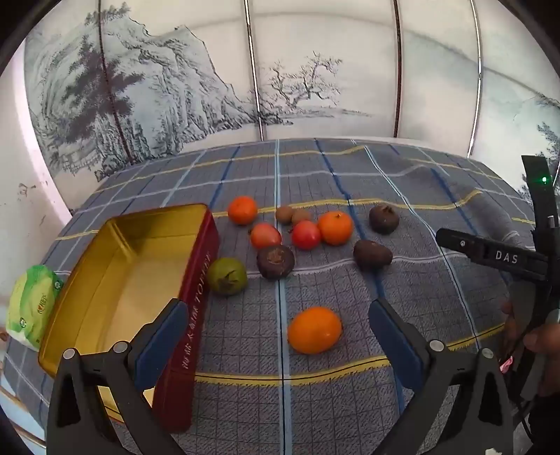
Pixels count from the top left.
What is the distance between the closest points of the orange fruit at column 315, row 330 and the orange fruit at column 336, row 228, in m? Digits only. 0.093
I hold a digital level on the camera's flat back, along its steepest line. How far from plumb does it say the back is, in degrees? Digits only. 40
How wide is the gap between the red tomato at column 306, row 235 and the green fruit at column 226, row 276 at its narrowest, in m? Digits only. 0.063
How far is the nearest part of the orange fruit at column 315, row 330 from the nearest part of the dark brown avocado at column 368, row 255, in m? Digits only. 0.069
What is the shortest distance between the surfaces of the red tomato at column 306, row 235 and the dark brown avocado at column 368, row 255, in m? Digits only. 0.039
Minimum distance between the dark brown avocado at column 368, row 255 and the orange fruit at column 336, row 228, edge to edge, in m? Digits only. 0.021
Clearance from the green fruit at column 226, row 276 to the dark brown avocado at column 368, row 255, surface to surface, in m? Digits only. 0.105
